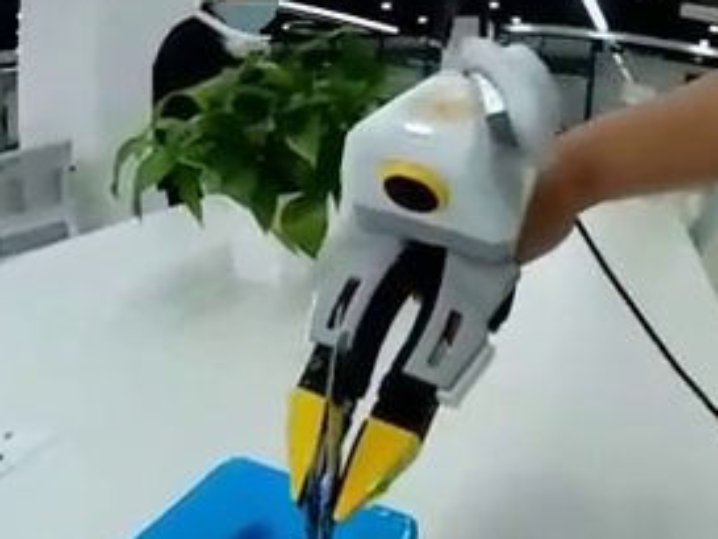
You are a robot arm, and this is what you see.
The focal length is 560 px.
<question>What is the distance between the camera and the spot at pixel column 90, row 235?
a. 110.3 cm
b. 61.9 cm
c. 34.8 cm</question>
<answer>a</answer>
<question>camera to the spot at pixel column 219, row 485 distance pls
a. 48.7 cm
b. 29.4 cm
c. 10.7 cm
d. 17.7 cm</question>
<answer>b</answer>
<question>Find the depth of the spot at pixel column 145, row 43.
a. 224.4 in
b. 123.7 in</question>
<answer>b</answer>
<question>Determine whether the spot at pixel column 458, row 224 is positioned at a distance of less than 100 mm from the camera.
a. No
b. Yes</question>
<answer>a</answer>
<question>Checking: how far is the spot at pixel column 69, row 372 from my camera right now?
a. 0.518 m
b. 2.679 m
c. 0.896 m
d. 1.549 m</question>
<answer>a</answer>
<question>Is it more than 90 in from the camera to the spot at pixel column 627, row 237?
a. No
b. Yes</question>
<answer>a</answer>
